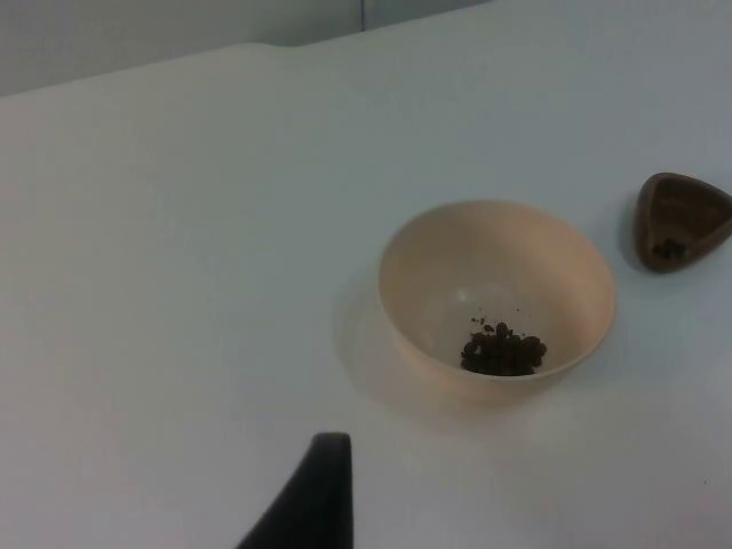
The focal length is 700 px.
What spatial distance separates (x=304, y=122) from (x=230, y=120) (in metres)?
0.068

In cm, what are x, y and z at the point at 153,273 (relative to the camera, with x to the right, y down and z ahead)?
(-16.2, -1.0, 52.5)

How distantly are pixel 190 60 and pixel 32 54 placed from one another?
14.4cm

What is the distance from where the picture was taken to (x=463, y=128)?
0.639 metres

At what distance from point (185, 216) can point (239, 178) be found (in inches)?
2.34

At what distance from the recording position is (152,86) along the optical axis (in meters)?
0.684

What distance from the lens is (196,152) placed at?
2.027 ft

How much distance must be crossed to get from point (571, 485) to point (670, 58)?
490 millimetres

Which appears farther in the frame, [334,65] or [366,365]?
[334,65]

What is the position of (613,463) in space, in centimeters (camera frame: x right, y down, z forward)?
(14.6, 10.6, 42.5)

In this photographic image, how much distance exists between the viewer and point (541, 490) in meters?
0.414

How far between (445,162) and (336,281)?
16.3cm

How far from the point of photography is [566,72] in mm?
696

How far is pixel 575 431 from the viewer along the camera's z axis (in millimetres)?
439

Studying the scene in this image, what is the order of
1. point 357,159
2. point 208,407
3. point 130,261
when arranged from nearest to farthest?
point 208,407 < point 130,261 < point 357,159

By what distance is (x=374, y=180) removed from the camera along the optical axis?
0.593 m

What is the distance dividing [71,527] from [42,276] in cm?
20.4

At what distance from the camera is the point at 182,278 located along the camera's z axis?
1.711 feet

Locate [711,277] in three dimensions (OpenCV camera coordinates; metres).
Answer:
(0.251, -0.007, 0.522)

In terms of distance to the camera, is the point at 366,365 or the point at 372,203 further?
the point at 372,203

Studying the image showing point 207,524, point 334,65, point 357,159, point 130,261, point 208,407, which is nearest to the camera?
point 207,524

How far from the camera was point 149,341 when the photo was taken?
0.484m
